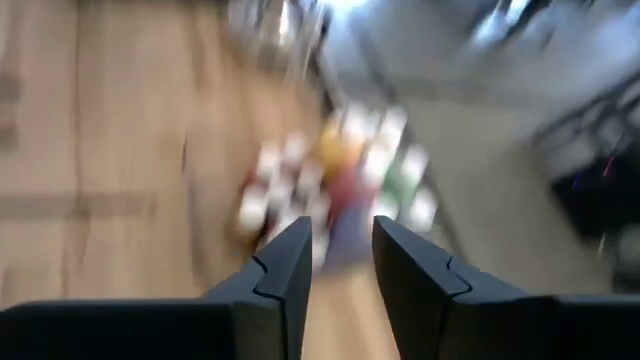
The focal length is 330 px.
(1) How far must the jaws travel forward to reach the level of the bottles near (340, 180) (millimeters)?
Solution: 220
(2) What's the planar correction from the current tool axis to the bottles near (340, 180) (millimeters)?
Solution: right: 11, down: 67
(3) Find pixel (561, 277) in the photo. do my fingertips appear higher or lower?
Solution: higher
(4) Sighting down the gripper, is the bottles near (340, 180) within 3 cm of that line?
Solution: nope
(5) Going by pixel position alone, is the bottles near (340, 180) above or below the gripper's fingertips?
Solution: above
